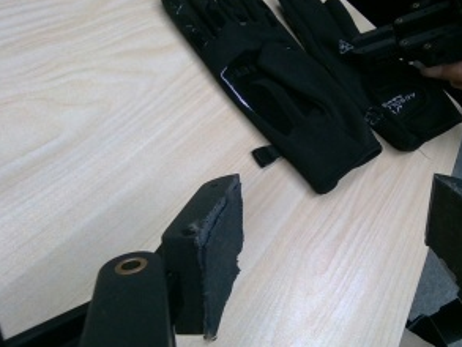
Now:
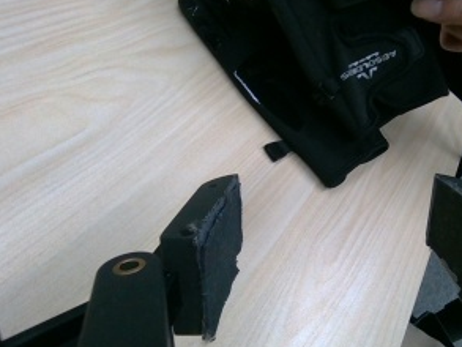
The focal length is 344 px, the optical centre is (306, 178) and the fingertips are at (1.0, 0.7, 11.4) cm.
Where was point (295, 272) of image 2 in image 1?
[284, 284]
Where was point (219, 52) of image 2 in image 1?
[205, 53]
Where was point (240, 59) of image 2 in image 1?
[227, 59]
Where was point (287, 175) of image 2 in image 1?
[276, 182]
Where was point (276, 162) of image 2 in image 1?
[264, 168]
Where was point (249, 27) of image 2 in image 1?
[237, 26]
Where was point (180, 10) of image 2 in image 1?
[163, 8]
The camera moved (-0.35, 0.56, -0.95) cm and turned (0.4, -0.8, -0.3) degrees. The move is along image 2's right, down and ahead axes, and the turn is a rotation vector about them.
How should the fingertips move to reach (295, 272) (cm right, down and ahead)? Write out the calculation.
In image 1: (284, 284)
Lens distortion: small, but there's too little parallax to triangulate reliably
Estimated depth ≈ 20.9 cm
Right of the camera = (x - centre x) * depth / focal length = (295 - 306) * 20.9 / 344 = -0.7 cm
Down from the camera = (y - centre y) * depth / focal length = (272 - 178) * 20.9 / 344 = 5.7 cm
From the fingertips = (right, down, depth) - fingertips = (-0.7, 5.7, 20.9) - (1.0, 0.7, 11.4) = (-1.7, 5.0, 9.5) cm
Between the fingers? no
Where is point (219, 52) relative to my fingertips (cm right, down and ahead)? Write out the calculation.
In image 1: (205, 53)
Lens distortion: small
With the camera's turn undone = (205, 53) rotated by (-0.4, 0.8, 0.3) degrees = (211, 56)
Parallax in x = 211 - 219 = -8 px, too small to triangulate
Estimated depth ≈ 25.5 cm
Right of the camera = (x - centre x) * depth / focal length = (219 - 306) * 25.5 / 344 = -6.4 cm
Down from the camera = (y - centre y) * depth / focal length = (52 - 178) * 25.5 / 344 = -9.3 cm
From the fingertips = (right, down, depth) - fingertips = (-6.4, -9.3, 25.5) - (1.0, 0.7, 11.4) = (-7.4, -10.0, 14.1) cm
Between the fingers? no
